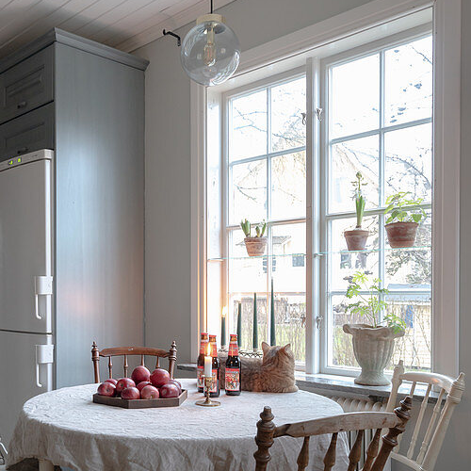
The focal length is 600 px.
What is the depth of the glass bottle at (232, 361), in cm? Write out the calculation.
Endpoints: (232, 333), (232, 396)
Actual size ≈ 24.3 cm
Size in the image = 396 - 333 = 63 px
Depth = focal length · actual size / size in the image = 600 · 24.3 / 63 = 231.4 cm
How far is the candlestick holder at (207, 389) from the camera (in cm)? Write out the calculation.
Endpoints: (207, 376), (207, 407)
Actual size ≈ 10.8 cm
Size in the image = 407 - 376 = 31 px
Depth = focal length · actual size / size in the image = 600 · 10.8 / 31 = 209.0 cm
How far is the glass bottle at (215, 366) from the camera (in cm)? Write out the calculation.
Endpoints: (214, 335), (215, 397)
Actual size ≈ 24.0 cm
Size in the image = √((215 - 214)² + (397 - 335)²) = 62 px
Depth = focal length · actual size / size in the image = 600 · 24.0 / 62 = 232.3 cm
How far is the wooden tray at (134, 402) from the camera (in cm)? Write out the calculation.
Endpoints: (92, 401), (187, 398)
Actual size ≈ 33.2 cm
Size in the image = √((187 - 92)² + (401 - 398)²) = 95 px
Depth = focal length · actual size / size in the image = 600 · 33.2 / 95 = 209.7 cm
